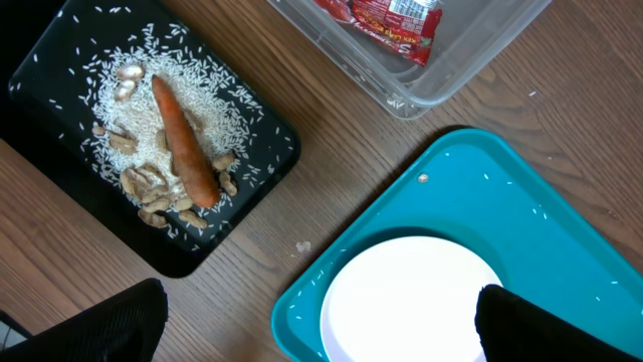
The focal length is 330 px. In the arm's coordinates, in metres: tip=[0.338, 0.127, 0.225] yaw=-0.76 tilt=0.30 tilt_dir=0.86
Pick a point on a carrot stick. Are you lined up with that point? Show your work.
Carrot stick: at (191, 162)
Going straight down, the gripper lands at: (325, 180)
Offset right in the picture ≈ -0.124 m
Offset up in the picture ≈ 0.019 m
Picture right, in the arm's axes = (cos(yaw), sin(yaw)) = (cos(-0.76), sin(-0.76)) = (0.725, -0.689)
Picture up, in the arm's axes = (-sin(yaw), cos(yaw)) = (0.689, 0.725)
Move = offset right * picture right + offset up * picture up = -0.124 * (0.725, -0.689) + 0.019 * (0.689, 0.725) = (-0.077, 0.099) m
Target = tip + move = (0.338, 0.127) + (-0.077, 0.099) = (0.261, 0.226) m
Distance to move = sqrt((-0.077)^2 + 0.099^2) = 0.125 m
Lined up (within 0.02 m)? 0.125 >= 0.02, so no
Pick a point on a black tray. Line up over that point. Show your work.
Black tray: at (175, 255)
Going straight down, the gripper lands at: (325, 180)
Offset right in the picture ≈ -0.154 m
Offset up in the picture ≈ -0.080 m
Picture right, in the arm's axes = (cos(yaw), sin(yaw)) = (cos(-0.76), sin(-0.76)) = (0.725, -0.689)
Picture up, in the arm's axes = (-sin(yaw), cos(yaw)) = (0.689, 0.725)
Move = offset right * picture right + offset up * picture up = -0.154 * (0.725, -0.689) + (-0.080) * (0.689, 0.725) = (-0.167, 0.048) m
Target = tip + move = (0.338, 0.127) + (-0.167, 0.048) = (0.171, 0.175) m
Distance to move = sqrt((-0.167)^2 + 0.048^2) = 0.174 m
Lined up before the move (within 0.02 m)? 0.174 >= 0.02, so no
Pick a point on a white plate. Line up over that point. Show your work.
White plate: at (400, 301)
Going straight down, the gripper lands at: (325, 180)
Offset right in the picture ≈ 0.078 m
Offset up in the picture ≈ -0.122 m
Picture right, in the arm's axes = (cos(yaw), sin(yaw)) = (cos(-0.76), sin(-0.76)) = (0.725, -0.689)
Picture up, in the arm's axes = (-sin(yaw), cos(yaw)) = (0.689, 0.725)
Move = offset right * picture right + offset up * picture up = 0.078 * (0.725, -0.689) + (-0.122) * (0.689, 0.725) = (-0.028, -0.142) m
Target = tip + move = (0.338, 0.127) + (-0.028, -0.142) = (0.310, -0.015) m
Distance to move = sqrt((-0.028)^2 + (-0.142)^2) = 0.145 m
Lined up before the move (within 0.02 m)? 0.145 >= 0.02, so no
